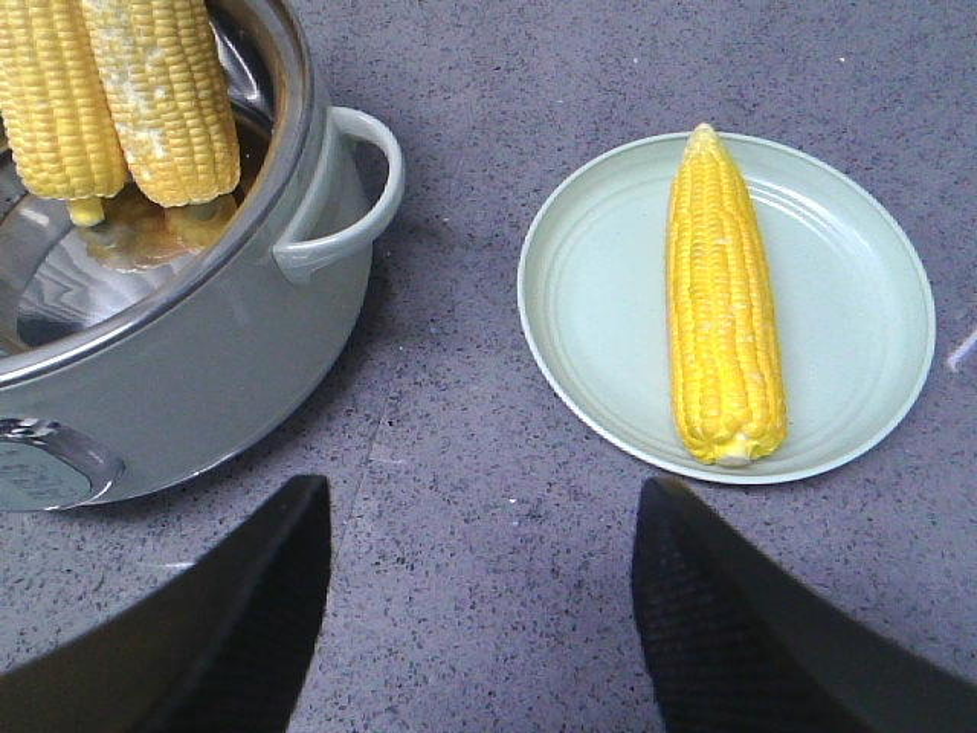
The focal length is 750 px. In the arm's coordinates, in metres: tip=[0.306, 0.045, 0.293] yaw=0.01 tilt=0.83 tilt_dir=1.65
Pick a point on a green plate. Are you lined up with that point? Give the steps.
Green plate: at (857, 321)
Where the gripper would land if it went straight down: (519, 645)
Error right in the picture ≈ 0.167 m
Error up in the picture ≈ 0.148 m
Picture right, in the arm's axes = (cos(yaw), sin(yaw)) = (cos(0.01), sin(0.01)) = (1.000, 0.010)
Picture up, in the arm's axes = (-sin(yaw), cos(yaw)) = (-0.010, 1.000)
Move = error right · picture right + error up · picture up = 0.167 · (1.000, 0.010) + 0.148 · (-0.010, 1.000) = (0.166, 0.150) m
New position = tip + move = (0.306, 0.045) + (0.166, 0.150) = (0.472, 0.195) m
Length of the move = √(0.166² + 0.150²) = 0.224 m
Lined up (within 0.02 m)? 0.224 ≥ 0.02, so no
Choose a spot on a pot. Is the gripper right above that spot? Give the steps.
Pot: at (144, 374)
Where the gripper would land if it went straight down: (519, 645)
Error right in the picture ≈ -0.128 m
Error up in the picture ≈ 0.079 m
Picture right, in the arm's axes = (cos(yaw), sin(yaw)) = (cos(0.01), sin(0.01)) = (1.000, 0.010)
Picture up, in the arm's axes = (-sin(yaw), cos(yaw)) = (-0.010, 1.000)
Move = error right · picture right + error up · picture up = -0.128 · (1.000, 0.010) + 0.079 · (-0.010, 1.000) = (-0.129, 0.078) m
New position = tip + move = (0.306, 0.045) + (-0.129, 0.078) = (0.177, 0.123) m
Length of the move = √((-0.129)² + 0.078²) = 0.151 m
Lined up (within 0.02 m)? 0.151 ≥ 0.02, so no
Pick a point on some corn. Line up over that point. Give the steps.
Corn: at (727, 382)
Where the gripper would land if it went straight down: (519, 645)
Error right in the picture ≈ 0.090 m
Error up in the picture ≈ 0.100 m
Picture right, in the arm's axes = (cos(yaw), sin(yaw)) = (cos(0.01), sin(0.01)) = (1.000, 0.010)
Picture up, in the arm's axes = (-sin(yaw), cos(yaw)) = (-0.010, 1.000)
Move = error right · picture right + error up · picture up = 0.090 · (1.000, 0.010) + 0.100 · (-0.010, 1.000) = (0.089, 0.101) m
New position = tip + move = (0.306, 0.045) + (0.089, 0.101) = (0.395, 0.146) m
Length of the move = √(0.089² + 0.101²) = 0.135 m
Already lined up (within 0.02 m)? 0.135 ≥ 0.02, so no
